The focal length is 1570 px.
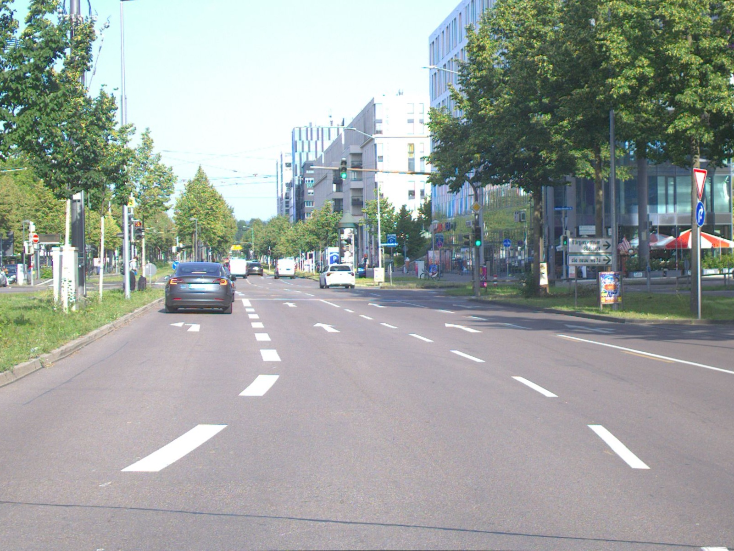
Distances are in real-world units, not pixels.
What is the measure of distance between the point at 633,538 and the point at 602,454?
3.51 m

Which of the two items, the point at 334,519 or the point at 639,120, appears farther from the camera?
the point at 639,120

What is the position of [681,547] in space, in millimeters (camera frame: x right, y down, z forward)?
(1560, 1340, 7804)

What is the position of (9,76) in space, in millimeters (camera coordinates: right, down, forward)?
(-5307, -2939, 23396)

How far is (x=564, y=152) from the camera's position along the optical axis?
58.5 metres

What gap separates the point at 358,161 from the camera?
66014 mm

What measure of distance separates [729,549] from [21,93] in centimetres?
1845

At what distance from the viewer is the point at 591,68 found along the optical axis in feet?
133

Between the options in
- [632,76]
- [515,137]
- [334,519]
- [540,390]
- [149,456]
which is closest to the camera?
[334,519]

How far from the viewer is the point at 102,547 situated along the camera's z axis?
7.81 m

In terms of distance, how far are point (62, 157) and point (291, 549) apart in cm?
2942

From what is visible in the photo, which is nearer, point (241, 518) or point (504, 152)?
point (241, 518)

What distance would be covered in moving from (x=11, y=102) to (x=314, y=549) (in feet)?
56.7

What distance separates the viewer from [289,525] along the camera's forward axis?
8.36 meters

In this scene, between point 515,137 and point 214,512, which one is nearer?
point 214,512

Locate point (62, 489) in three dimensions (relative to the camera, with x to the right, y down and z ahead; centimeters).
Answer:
(-184, 128, 951)

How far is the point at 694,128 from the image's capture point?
38815mm

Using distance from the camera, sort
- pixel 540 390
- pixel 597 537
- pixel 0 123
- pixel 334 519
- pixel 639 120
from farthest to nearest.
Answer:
pixel 639 120 > pixel 0 123 > pixel 540 390 > pixel 334 519 > pixel 597 537

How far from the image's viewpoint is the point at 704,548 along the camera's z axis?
7.76m

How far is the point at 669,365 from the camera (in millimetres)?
21352

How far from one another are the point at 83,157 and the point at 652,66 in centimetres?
1343

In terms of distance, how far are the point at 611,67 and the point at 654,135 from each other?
726 cm

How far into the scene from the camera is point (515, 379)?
735 inches
